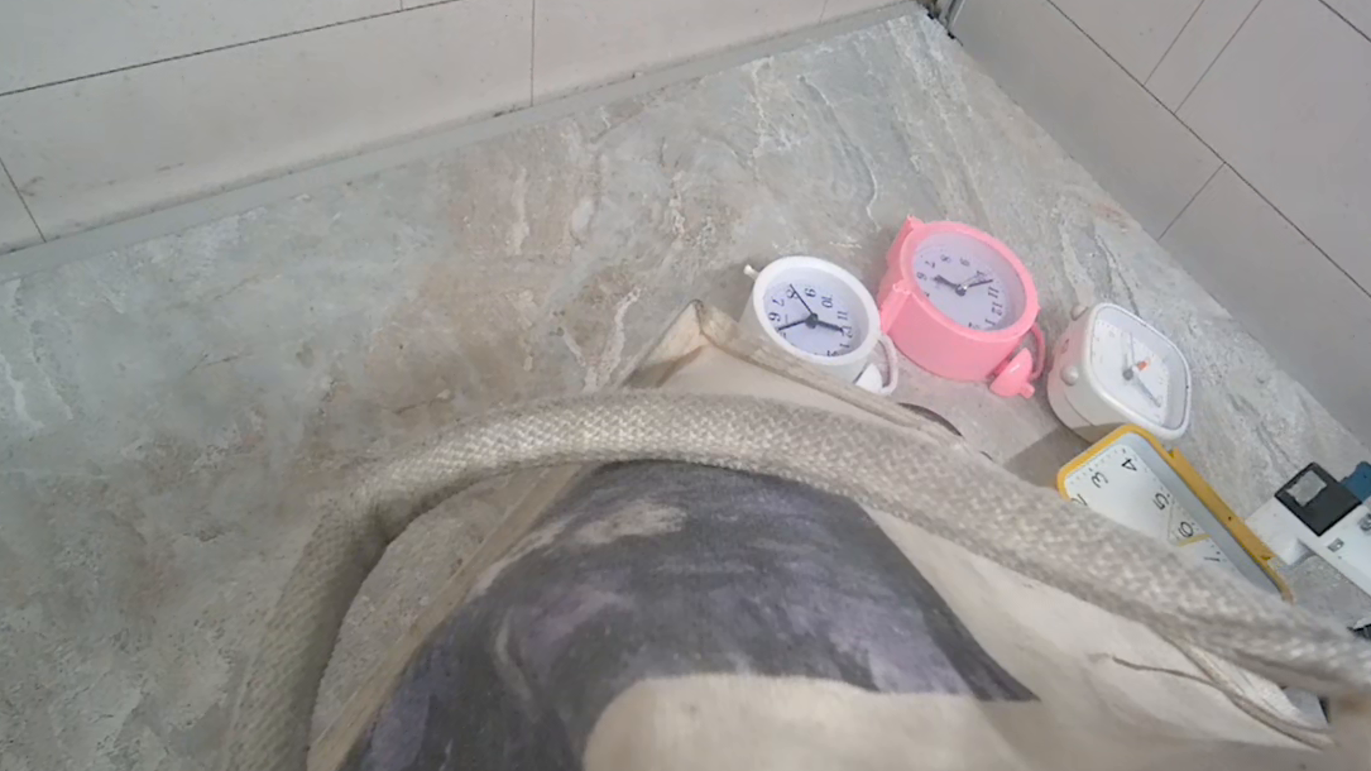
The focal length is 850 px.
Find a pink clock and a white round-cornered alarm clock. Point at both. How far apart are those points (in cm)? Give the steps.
Pink clock: at (958, 296), depth ≈ 59.0 cm
White round-cornered alarm clock: at (1118, 381), depth ≈ 57.7 cm
Difference across the image ≈ 12.0 cm
Depth difference = 59.0 − 57.7 = 1.3 cm
Distance = √(difference across the image² + depth difference²) = √(12.0² + 1.3²) = 12.1 cm
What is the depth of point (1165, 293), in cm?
68.7
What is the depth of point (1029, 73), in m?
0.799
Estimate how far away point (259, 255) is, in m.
0.497
